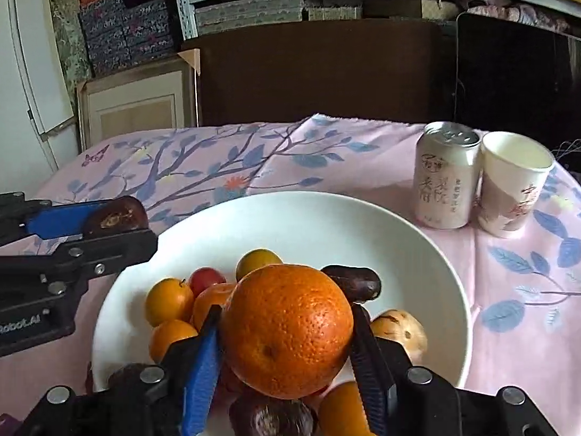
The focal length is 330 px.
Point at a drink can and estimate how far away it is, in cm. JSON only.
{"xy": [449, 147], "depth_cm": 24.7}
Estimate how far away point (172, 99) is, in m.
1.084
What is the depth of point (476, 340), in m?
0.194
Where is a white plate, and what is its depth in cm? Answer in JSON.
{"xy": [316, 229], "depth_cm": 29.0}
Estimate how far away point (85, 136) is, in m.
1.240
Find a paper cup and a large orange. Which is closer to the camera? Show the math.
Paper cup: pixel (517, 164), depth ≈ 21.5 cm
Large orange: pixel (286, 325), depth ≈ 9.4 cm
Depths: 9.4 < 21.5
Answer: large orange
